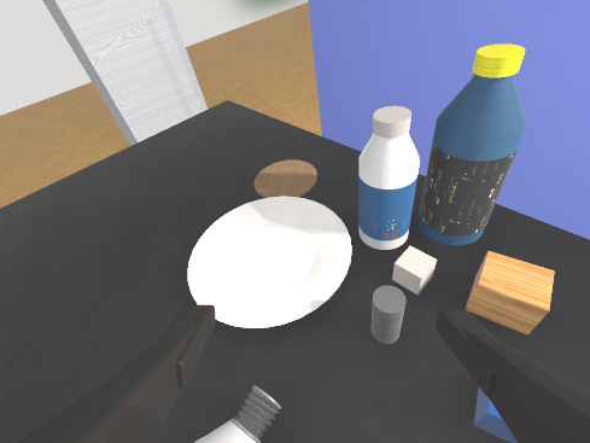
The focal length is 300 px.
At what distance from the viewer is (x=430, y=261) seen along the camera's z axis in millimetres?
275

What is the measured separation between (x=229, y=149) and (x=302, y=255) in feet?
0.96

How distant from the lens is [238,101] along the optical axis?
2.45m

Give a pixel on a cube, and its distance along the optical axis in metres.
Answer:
(414, 269), 0.271 metres

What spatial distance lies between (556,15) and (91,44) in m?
1.78

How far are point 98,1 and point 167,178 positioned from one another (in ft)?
4.86

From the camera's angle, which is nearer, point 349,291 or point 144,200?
point 349,291

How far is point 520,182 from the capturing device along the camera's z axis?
1.997 ft

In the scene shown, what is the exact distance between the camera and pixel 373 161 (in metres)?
0.26

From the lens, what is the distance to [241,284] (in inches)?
12.51

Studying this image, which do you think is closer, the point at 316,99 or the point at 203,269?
the point at 203,269

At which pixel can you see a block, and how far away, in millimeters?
[510, 292], 229 millimeters

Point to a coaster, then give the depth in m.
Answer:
(286, 179), 0.440 m

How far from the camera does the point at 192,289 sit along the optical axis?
31.0 cm

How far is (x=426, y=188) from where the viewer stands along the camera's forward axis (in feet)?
1.00

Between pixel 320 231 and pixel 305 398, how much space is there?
0.17 metres

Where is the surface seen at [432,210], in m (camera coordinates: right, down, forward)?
(0.140, -0.011, 0.305)

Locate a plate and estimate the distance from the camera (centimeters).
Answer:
(269, 262), 33.3 centimeters

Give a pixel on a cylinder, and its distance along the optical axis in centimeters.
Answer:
(387, 314), 22.0 centimeters

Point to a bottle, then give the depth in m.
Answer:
(387, 180), 0.261 m

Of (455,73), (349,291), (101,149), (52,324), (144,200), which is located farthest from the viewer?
(101,149)

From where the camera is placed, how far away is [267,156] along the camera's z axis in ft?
1.64

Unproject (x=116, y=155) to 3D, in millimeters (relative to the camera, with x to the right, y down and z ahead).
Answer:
(-354, -131, 592)
